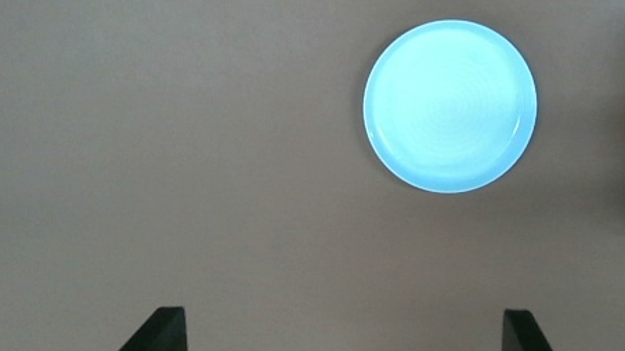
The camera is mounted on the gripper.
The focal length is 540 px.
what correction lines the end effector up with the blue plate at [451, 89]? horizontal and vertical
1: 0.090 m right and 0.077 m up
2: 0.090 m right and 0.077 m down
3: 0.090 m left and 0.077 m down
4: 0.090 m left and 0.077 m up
1
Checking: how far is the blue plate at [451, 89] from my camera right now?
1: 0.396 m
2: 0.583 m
2
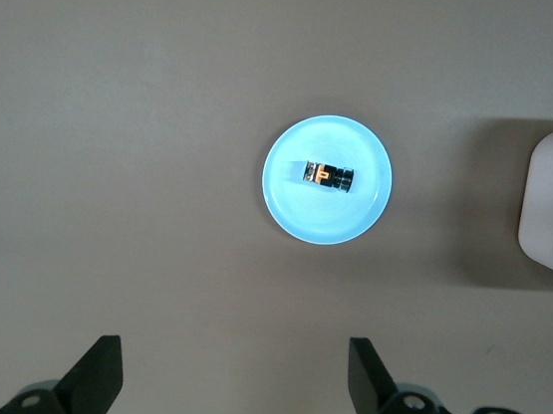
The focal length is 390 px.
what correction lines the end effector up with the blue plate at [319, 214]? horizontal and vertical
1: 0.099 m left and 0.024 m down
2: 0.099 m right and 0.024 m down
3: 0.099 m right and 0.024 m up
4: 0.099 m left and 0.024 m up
3
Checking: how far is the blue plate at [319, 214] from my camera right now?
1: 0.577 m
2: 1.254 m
1
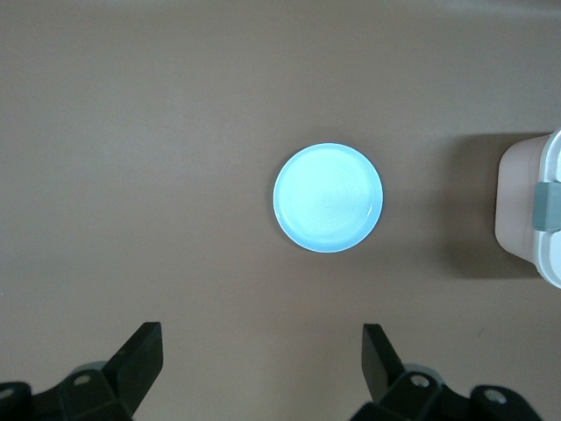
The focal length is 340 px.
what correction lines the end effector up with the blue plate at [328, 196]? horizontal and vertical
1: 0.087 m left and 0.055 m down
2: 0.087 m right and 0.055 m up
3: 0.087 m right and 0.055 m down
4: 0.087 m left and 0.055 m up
2
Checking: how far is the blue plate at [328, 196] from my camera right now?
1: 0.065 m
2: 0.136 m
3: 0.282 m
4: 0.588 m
4
